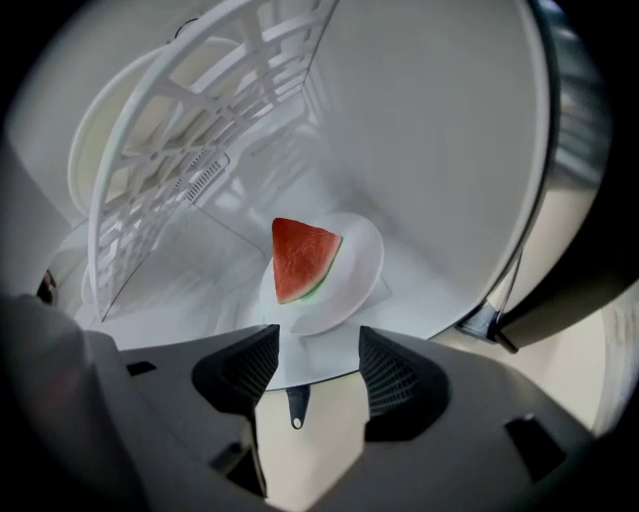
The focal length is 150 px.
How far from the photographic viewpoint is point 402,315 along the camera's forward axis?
0.325 feet

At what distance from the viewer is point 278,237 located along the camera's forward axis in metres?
0.129

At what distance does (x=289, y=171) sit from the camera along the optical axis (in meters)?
0.188

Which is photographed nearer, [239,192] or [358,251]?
[358,251]

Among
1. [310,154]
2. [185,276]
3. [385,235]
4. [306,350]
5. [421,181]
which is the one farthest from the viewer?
[185,276]

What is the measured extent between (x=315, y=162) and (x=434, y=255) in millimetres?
176

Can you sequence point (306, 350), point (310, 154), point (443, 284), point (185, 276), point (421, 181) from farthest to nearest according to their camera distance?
point (185, 276)
point (310, 154)
point (306, 350)
point (443, 284)
point (421, 181)

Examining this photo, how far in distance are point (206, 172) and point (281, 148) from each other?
0.354 feet

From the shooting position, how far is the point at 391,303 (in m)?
0.109

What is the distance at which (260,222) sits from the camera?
8.89 inches

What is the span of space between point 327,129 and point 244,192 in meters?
0.137

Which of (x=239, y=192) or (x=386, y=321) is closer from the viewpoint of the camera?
(x=386, y=321)

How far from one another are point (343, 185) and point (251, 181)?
12.7cm

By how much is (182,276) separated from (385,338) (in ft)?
1.141

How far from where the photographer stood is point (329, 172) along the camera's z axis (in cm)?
19.1

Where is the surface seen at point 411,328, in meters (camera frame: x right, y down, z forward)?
(0.065, 0.051, 0.091)

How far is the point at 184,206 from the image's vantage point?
183 millimetres

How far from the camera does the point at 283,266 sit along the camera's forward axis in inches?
5.17

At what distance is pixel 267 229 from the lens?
23.4 centimetres

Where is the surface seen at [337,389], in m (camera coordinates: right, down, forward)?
(0.019, 0.142, 0.132)

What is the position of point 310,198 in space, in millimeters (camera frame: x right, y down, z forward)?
(-13, -84, 213)

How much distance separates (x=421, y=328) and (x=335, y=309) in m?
0.072

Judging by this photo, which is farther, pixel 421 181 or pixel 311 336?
pixel 311 336
